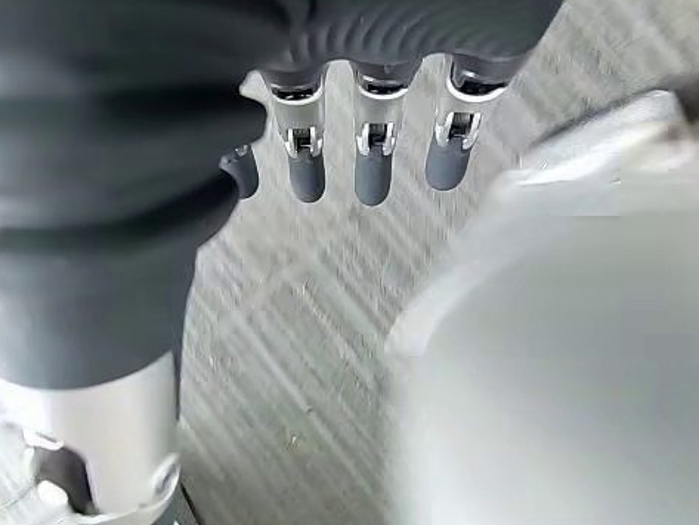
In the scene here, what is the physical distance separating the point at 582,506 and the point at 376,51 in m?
0.134

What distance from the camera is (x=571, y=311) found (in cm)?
18.6

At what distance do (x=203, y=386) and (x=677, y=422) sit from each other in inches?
27.95

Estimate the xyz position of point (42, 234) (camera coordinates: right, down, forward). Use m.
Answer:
(-0.033, -0.003, 0.048)

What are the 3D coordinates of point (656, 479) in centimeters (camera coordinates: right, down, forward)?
(8.7, 6.2, 13.9)

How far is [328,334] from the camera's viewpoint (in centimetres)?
70.5

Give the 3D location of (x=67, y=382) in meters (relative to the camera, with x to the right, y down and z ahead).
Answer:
(-0.037, 0.016, 0.058)

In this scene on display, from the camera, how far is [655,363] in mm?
165

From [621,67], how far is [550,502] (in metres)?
0.612

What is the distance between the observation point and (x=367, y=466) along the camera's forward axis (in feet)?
2.359

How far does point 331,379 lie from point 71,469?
2.184 feet

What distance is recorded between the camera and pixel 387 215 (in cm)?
66.8

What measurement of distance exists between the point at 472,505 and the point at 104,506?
0.370 ft

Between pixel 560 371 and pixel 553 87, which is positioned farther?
pixel 553 87

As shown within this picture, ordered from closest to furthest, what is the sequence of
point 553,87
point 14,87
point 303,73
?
point 14,87 → point 303,73 → point 553,87

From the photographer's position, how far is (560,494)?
5.56 inches

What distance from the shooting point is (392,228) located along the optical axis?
668 millimetres

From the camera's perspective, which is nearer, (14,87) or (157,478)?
(14,87)

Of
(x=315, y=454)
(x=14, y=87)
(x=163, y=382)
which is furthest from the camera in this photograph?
(x=315, y=454)

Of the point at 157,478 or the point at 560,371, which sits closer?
the point at 157,478

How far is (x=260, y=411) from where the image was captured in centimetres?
73.9

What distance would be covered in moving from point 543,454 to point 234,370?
0.648 m

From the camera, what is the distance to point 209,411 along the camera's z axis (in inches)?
29.75
